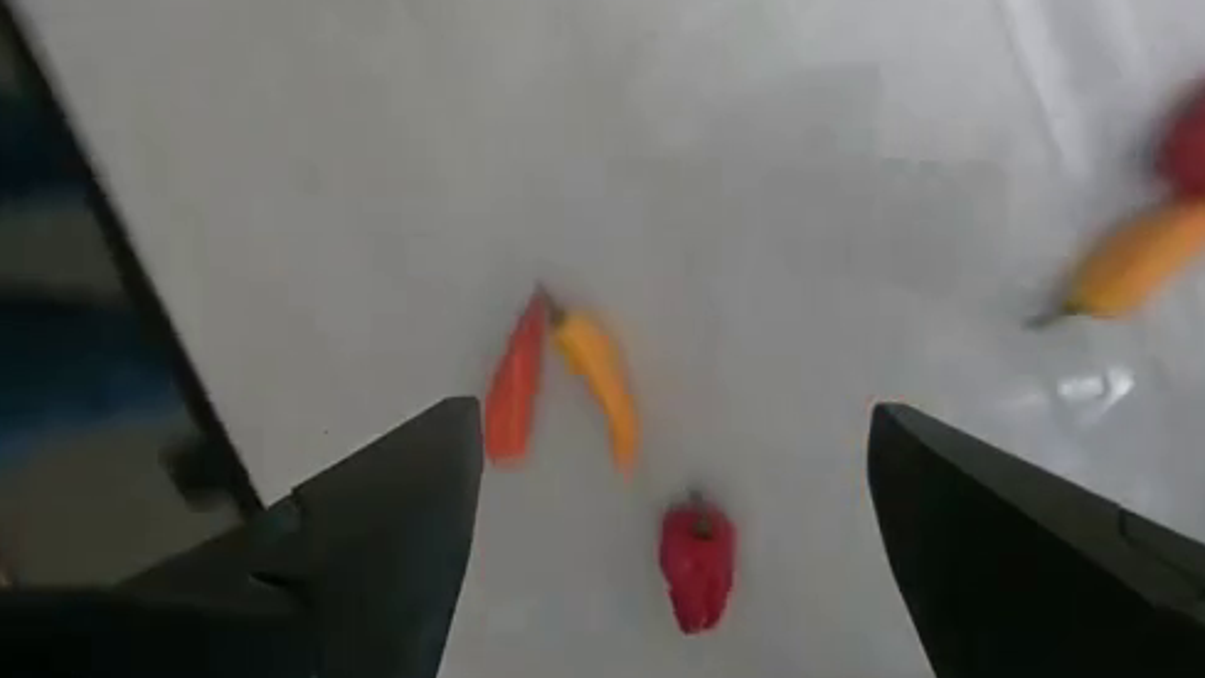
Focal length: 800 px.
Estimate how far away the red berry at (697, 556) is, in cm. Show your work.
Actual span ≈ 4.1 cm
Endpoints: (697, 494), (697, 632)
Span in pixels = 632 − 494 = 138 px
Depth = focal length × actual span / span in pixels = 800 × 4.1 / 138 = 23.8 cm
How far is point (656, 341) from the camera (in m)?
0.25
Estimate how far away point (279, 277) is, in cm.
27.7
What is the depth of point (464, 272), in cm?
26.0
